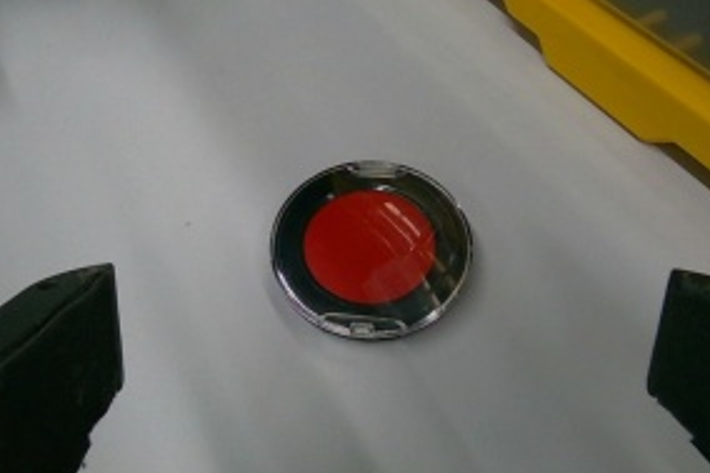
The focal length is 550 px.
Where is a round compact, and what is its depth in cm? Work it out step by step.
Position in the image: (371, 241)
Endpoints: (273, 250), (471, 250)
Span in the image = 471 - 273 = 198 px
Physical span ≈ 6.1 cm
Depth = focal length × physical span / span in the image = 550 × 6.1 / 198 = 16.9 cm
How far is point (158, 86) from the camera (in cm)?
22.2
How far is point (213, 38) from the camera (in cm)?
23.6
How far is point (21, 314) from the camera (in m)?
0.071
